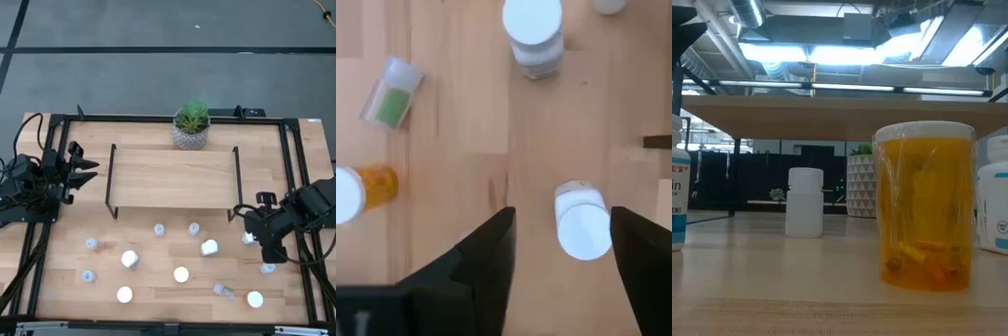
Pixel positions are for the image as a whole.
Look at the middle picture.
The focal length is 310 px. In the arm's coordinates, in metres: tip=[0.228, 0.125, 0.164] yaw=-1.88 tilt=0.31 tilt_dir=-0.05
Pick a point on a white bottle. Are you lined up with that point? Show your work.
White bottle: at (534, 34)
Going straight down, the gripper lands at: (563, 177)
Error right in the picture ≈ -0.019 m
Error up in the picture ≈ 0.100 m
Picture right, in the arm's axes = (cos(yaw), sin(yaw)) = (cos(-1.88), sin(-1.88)) = (-0.304, -0.953)
Picture up, in the arm's axes = (-sin(yaw), cos(yaw)) = (0.953, -0.304)
Move = error right × picture right + error up × picture up = -0.019 × (-0.304, -0.953) + 0.100 × (0.953, -0.304) = (0.101, -0.012) m
Target = tip + move = (0.228, 0.125) + (0.101, -0.012) = (0.329, 0.113) m
Length of the move = √(0.101² + (-0.012)²) = 0.102 m
Lined up (within 0.02 m)? 0.102 ≥ 0.02, so no
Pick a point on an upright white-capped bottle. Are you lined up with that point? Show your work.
Upright white-capped bottle: at (582, 221)
Going straight down, the gripper lands at: (563, 177)
Error right in the picture ≈ 0.013 m
Error up in the picture ≈ -0.023 m
Picture right, in the arm's axes = (cos(yaw), sin(yaw)) = (cos(-1.88), sin(-1.88)) = (-0.304, -0.953)
Picture up, in the arm's axes = (-sin(yaw), cos(yaw)) = (0.953, -0.304)
Move = error right × picture right + error up × picture up = 0.013 × (-0.304, -0.953) + (-0.023) × (0.953, -0.304) = (-0.026, -0.005) m
Target = tip + move = (0.228, 0.125) + (-0.026, -0.005) = (0.202, 0.120) m
Length of the move = √((-0.026)² + (-0.005)²) = 0.026 m
Lined up (within 0.02 m)? 0.026 ≥ 0.02, so no
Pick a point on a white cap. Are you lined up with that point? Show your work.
White cap: at (344, 194)
Going straight down, the gripper lands at: (563, 177)
Error right in the picture ≈ -0.164 m
Error up in the picture ≈ -0.008 m
Picture right, in the arm's axes = (cos(yaw), sin(yaw)) = (cos(-1.88), sin(-1.88)) = (-0.304, -0.953)
Picture up, in the arm's axes = (-sin(yaw), cos(yaw)) = (0.953, -0.304)
Move = error right × picture right + error up × picture up = -0.164 × (-0.304, -0.953) + (-0.008) × (0.953, -0.304) = (0.042, 0.159) m
Target = tip + move = (0.228, 0.125) + (0.042, 0.159) = (0.270, 0.284) m
Length of the move = √(0.042² + 0.159²) = 0.164 m
Lined up (within 0.02 m)? 0.164 ≥ 0.02, so no
